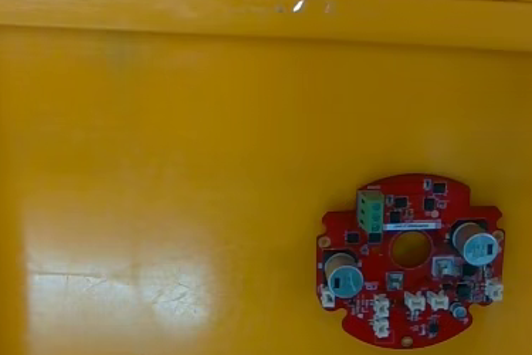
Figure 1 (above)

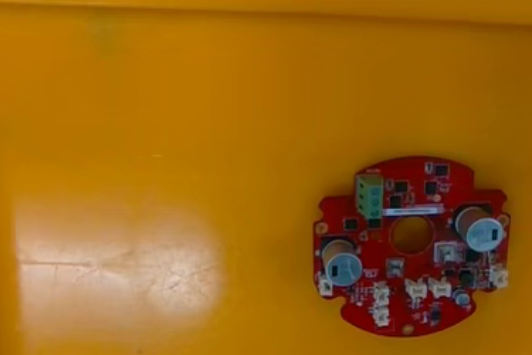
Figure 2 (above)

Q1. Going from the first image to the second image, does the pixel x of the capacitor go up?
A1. no

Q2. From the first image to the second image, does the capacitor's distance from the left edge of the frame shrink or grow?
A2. shrink

